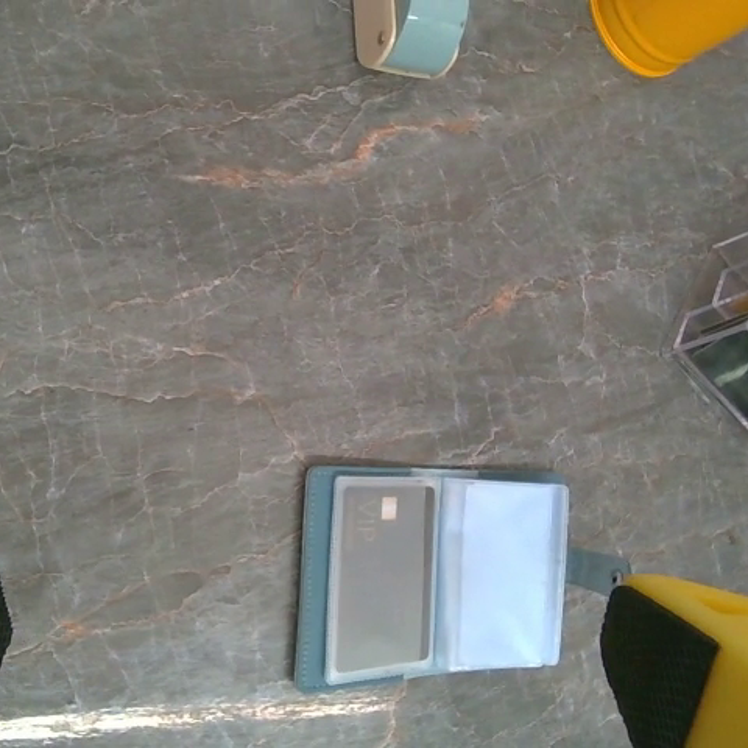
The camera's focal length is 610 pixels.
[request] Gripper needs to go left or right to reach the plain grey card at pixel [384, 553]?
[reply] right
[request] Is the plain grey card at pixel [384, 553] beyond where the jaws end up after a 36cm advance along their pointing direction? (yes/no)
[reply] No.
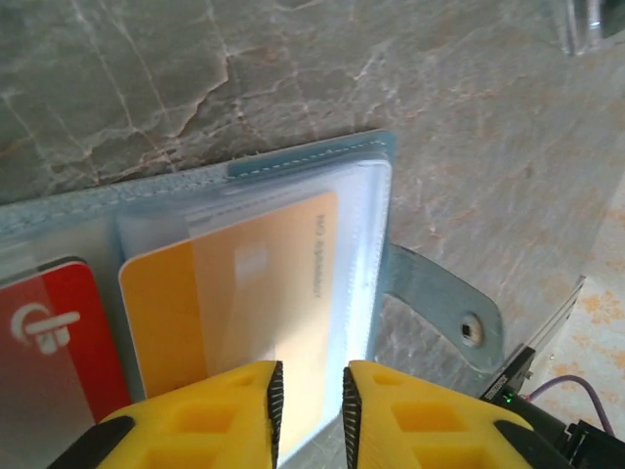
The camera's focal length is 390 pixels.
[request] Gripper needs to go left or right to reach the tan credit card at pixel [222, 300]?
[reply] left
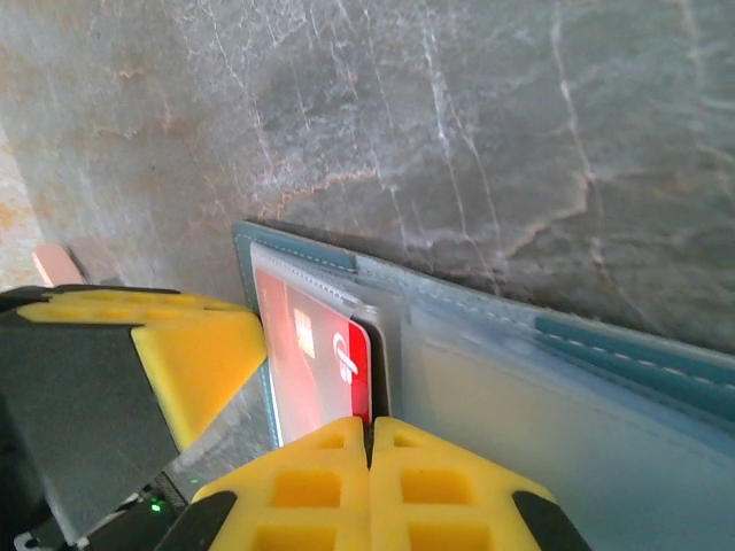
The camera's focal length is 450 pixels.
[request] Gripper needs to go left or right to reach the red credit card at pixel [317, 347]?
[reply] left
